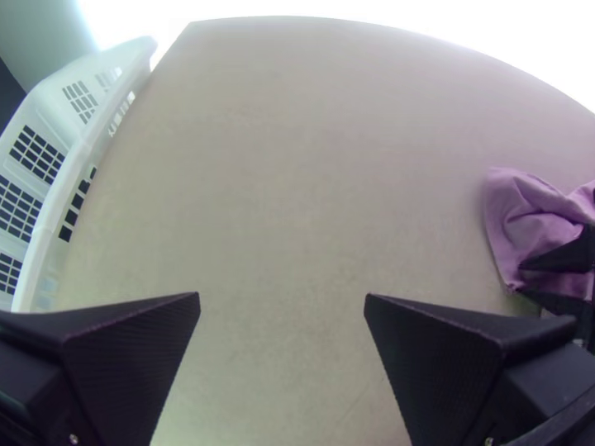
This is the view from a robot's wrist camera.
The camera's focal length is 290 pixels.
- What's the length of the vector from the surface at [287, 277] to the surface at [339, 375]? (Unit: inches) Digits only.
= 3.3
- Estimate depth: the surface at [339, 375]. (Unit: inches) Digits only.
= 7.2
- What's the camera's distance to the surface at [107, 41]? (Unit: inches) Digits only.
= 21.5
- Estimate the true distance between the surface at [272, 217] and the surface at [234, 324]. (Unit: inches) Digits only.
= 3.6
